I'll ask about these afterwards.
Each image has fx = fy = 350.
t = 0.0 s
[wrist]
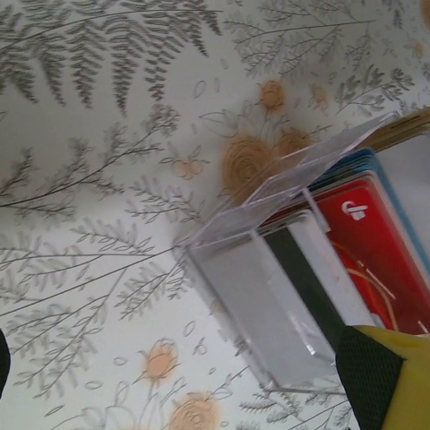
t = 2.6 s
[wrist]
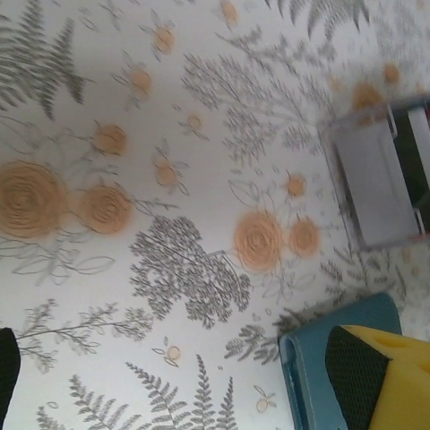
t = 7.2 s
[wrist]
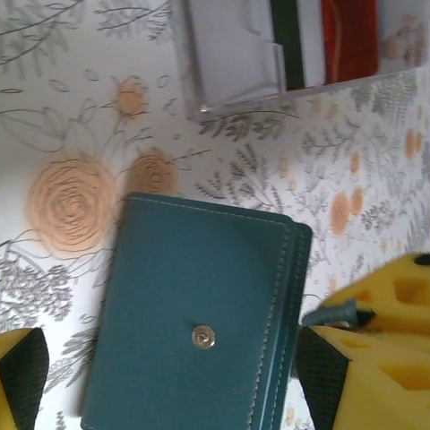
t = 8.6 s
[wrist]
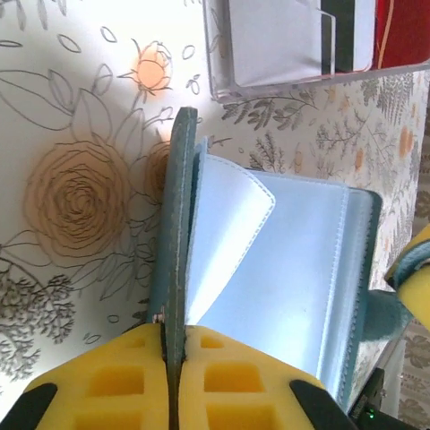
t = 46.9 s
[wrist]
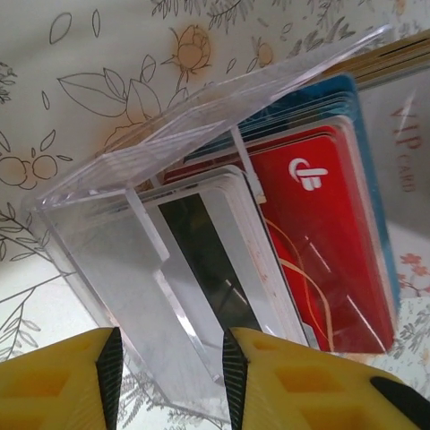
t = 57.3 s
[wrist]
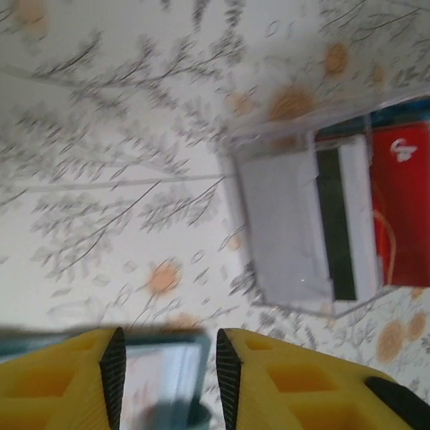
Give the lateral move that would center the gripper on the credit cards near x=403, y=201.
right by 11.5 centimeters
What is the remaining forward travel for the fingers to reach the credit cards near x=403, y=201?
8.8 centimeters
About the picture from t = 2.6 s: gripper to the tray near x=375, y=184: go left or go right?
right
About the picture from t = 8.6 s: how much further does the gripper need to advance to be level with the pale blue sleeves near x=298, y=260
3.9 centimeters
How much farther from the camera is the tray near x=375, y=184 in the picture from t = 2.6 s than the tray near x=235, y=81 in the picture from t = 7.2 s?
8.3 centimeters
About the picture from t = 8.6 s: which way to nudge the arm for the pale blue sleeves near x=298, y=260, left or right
right
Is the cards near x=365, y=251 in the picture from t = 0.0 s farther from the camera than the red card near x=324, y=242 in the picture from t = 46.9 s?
yes
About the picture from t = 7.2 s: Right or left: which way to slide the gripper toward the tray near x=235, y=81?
right
